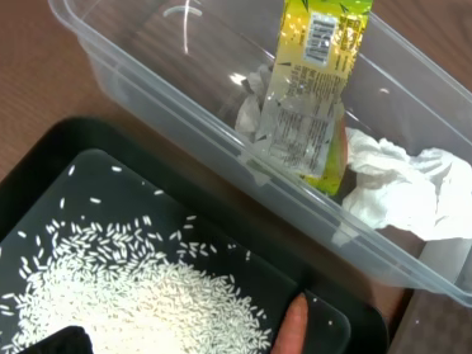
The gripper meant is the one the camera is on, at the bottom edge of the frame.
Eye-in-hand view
| the white tissue seen at (411, 196) lateral offset from jaws | 95 millimeters to the right. |
| the white tissue seen at (411, 196) z-depth | 304 millimeters. |
